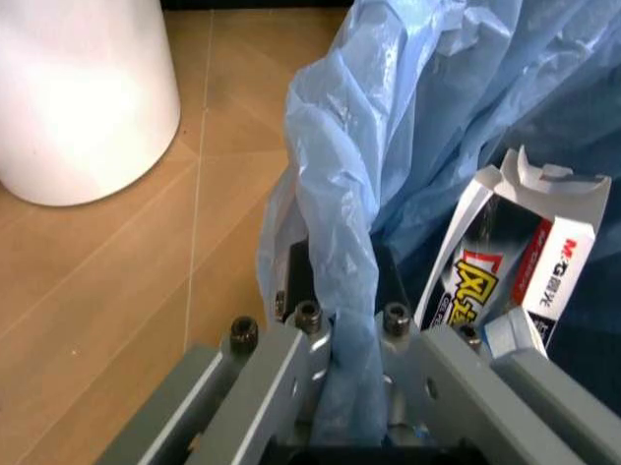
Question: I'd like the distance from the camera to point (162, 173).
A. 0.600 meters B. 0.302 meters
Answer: A

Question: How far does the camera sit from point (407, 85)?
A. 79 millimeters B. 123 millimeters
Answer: B

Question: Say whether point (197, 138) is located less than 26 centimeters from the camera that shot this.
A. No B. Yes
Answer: A

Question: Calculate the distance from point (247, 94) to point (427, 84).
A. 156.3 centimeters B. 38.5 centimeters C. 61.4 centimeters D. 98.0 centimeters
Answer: C

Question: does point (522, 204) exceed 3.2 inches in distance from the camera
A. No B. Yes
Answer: B

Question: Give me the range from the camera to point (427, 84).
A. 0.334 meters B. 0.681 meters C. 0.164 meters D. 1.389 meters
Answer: C

